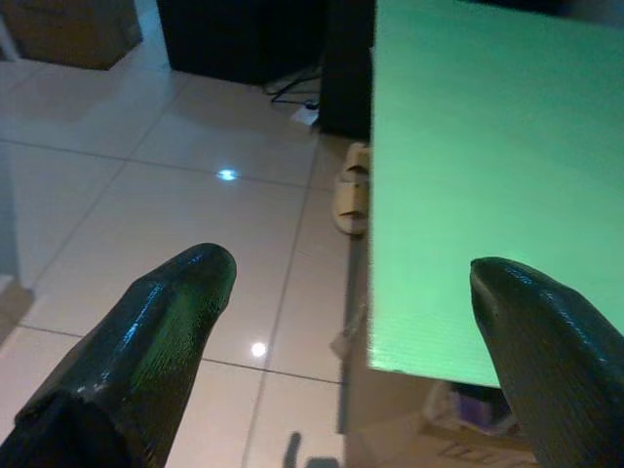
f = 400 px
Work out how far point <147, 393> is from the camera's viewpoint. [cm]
6.3 cm.

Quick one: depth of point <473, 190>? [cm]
32.5 cm.

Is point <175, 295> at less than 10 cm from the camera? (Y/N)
Y.

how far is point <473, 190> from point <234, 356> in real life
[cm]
62.4 cm.

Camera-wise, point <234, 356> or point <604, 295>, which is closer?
Point <604, 295>.

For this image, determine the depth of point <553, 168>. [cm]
35.8 cm.

